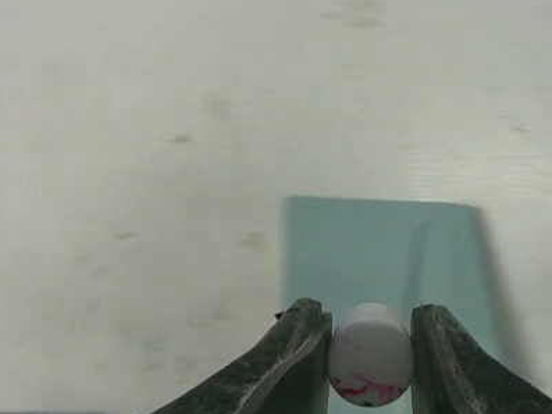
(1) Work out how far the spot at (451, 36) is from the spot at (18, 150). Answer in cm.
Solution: 38.7 centimetres
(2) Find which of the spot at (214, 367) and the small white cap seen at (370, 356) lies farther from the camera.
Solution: The spot at (214, 367)
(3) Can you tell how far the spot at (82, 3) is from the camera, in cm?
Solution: 50.2 centimetres
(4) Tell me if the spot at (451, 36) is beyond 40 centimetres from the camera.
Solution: No
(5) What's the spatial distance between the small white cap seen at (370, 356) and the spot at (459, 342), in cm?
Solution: 4.1 centimetres
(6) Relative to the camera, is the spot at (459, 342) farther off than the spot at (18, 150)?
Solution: No
